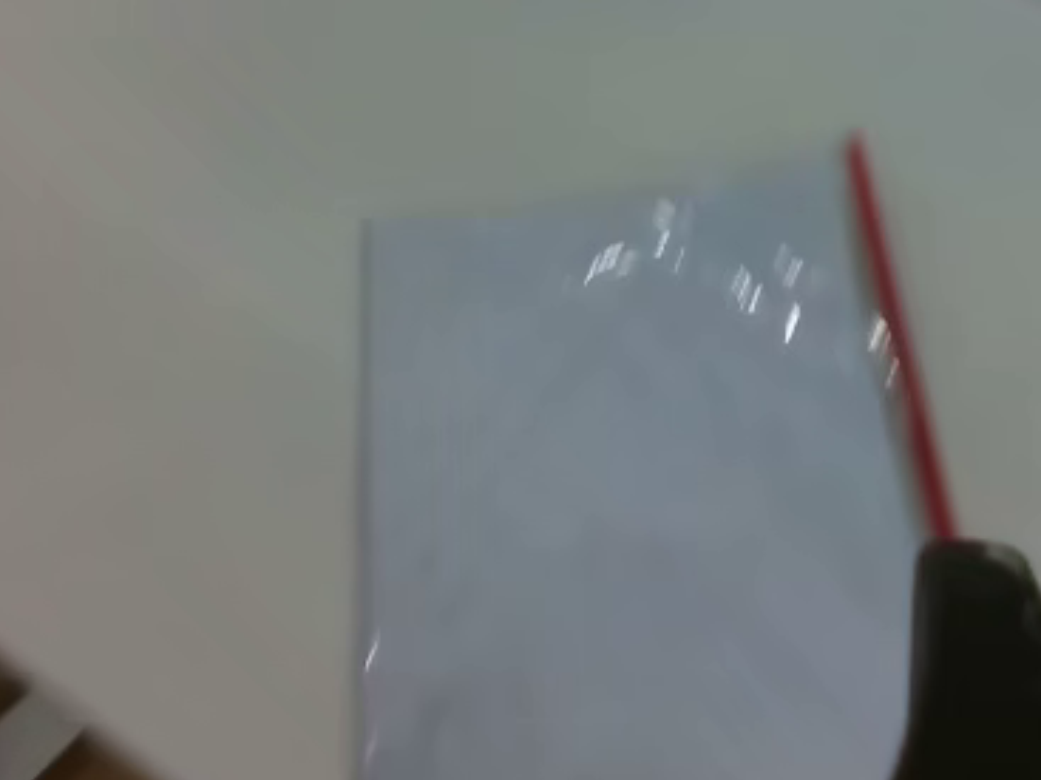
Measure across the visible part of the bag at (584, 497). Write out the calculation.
Real span ≈ 23.0 cm
Edge pixels: (364, 497), (943, 497)
Span in pixels = 943 − 364 = 579 px
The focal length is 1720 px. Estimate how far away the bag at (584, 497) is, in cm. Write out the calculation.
Depth = focal length × real span / span in pixels = 1720 × 23.0 / 579 = 68.3 cm
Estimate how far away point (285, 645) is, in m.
0.645
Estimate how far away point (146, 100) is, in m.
0.830
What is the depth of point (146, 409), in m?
0.713
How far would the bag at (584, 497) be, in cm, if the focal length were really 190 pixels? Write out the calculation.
Depth = focal length × real span / span in pixels = 190 × 23.0 / 579 = 7.5 cm
